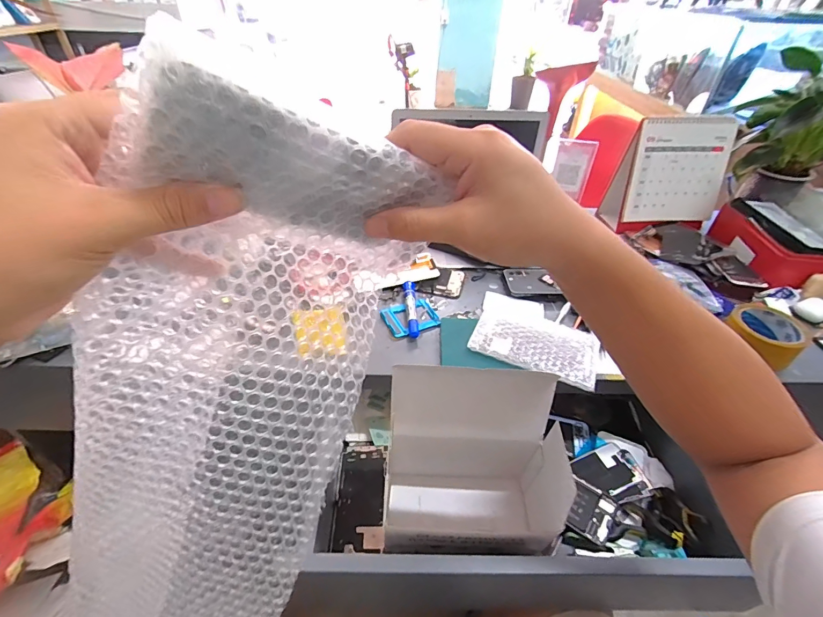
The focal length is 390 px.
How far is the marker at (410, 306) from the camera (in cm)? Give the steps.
Edge pixels: (408, 281), (414, 339)
True size across the view ~ 9.6 cm
Size in the image = sqrt((414 - 408)**2 + (339 - 281)**2) = 58 px
Distance = focal length * true size / size in the image = 390 * 9.6 / 58 = 64.6 cm
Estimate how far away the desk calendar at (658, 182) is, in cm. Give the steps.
Edge pixels: (597, 214), (736, 120)
True size across the view ~ 36.1 cm
Size in the image = sqrt((736 - 597)**2 + (214 - 120)**2) = 168 px
Distance = focal length * true size / size in the image = 390 * 36.1 / 168 = 83.8 cm
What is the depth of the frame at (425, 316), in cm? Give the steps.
Edge pixels: (385, 324), (435, 310)
True size across the view ~ 8.6 cm
Size in the image = sqrt((435 - 385)**2 + (324 - 310)**2) = 52 px
Distance = focal length * true size / size in the image = 390 * 8.6 / 52 = 64.5 cm
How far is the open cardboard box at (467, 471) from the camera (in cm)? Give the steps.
Edge pixels: (384, 481), (574, 481)
True size across the view ~ 23.4 cm
Size in the image = 574 - 384 = 190 px
Distance = focal length * true size / size in the image = 390 * 23.4 / 190 = 48.0 cm
